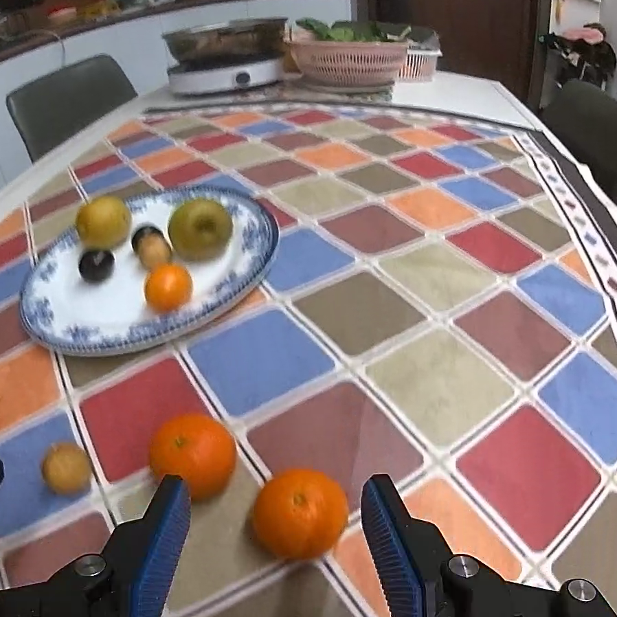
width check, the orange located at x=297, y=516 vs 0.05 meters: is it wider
No
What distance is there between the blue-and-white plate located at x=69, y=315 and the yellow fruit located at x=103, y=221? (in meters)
0.089 meters
